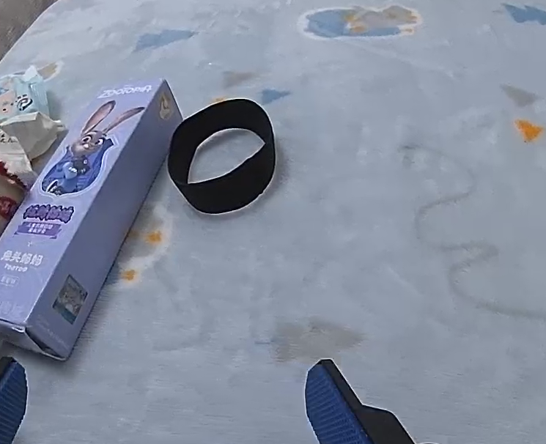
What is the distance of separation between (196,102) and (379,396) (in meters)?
0.198

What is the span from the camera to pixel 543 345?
137 millimetres

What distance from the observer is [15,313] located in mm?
146

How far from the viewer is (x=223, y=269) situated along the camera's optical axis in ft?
0.599

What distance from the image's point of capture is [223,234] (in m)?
0.195

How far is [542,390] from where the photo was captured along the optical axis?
5.01 inches

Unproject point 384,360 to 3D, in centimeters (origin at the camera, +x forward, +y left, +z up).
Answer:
(14.7, -4.0, -4.6)

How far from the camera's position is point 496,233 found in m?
0.170

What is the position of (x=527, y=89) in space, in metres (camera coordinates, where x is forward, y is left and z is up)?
(0.221, -0.150, 0.075)

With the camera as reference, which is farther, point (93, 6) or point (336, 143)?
point (93, 6)

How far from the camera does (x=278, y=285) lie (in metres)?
0.174

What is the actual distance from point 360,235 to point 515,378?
84 mm

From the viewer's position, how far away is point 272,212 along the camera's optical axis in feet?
0.650

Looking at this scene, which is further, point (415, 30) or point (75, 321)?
point (415, 30)

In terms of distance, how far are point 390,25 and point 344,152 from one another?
13.4 cm

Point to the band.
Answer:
(226, 157)

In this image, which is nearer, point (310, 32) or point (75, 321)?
point (75, 321)

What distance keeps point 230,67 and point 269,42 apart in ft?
0.122

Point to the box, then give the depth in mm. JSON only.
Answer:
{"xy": [86, 204], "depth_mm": 177}
